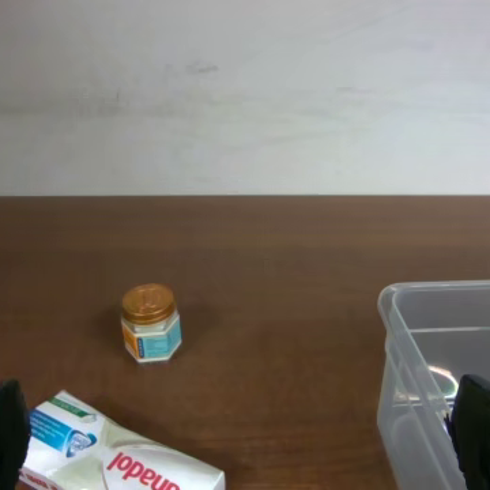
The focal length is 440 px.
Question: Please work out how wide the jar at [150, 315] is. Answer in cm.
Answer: 4.3 cm

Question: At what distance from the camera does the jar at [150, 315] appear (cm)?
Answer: 32.4 cm

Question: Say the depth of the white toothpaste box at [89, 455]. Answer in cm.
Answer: 23.9 cm

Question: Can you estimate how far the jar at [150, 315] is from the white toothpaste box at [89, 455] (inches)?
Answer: 4.2 in

